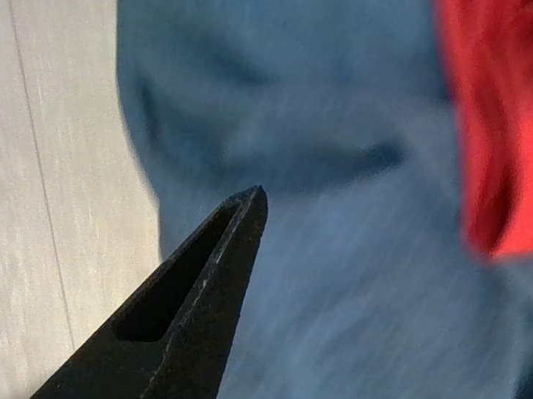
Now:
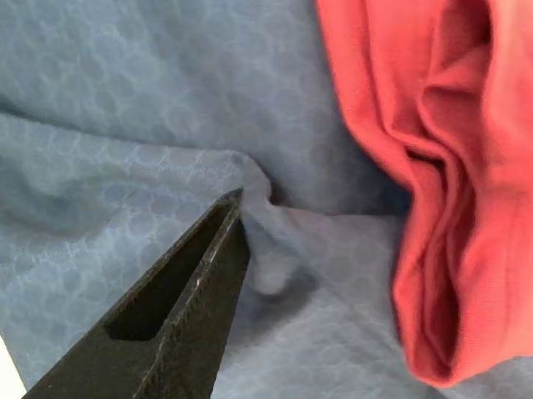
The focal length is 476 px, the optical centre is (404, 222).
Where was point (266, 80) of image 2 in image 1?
[389, 1]
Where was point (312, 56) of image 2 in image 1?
out of view
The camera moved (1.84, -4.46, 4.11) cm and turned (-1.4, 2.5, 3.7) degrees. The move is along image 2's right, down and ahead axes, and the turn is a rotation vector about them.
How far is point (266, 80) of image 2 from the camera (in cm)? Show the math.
Match in image 1: (389, 1)
Lens distortion: small
Corrected for the turn = (389, 1) rotated by (1.4, -2.5, -3.7) degrees = (353, -12)
Disparity in y = -12 - 80 = -92 px
Pixels from centre = -12 - 222 = -234 px
Depth = (focal length * move down - pixels from centre * move ahead) / disparity = (476 * (-4.46) - (-234) * 4.11) / (-92) = (-2122.96 - (-961.74)) / (-92) = -1161.22 / (-92) = 12.6 cm
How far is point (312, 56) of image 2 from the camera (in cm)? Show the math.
Match in image 1: out of view, so can't triangulate
Depth ~ 12.5 cm
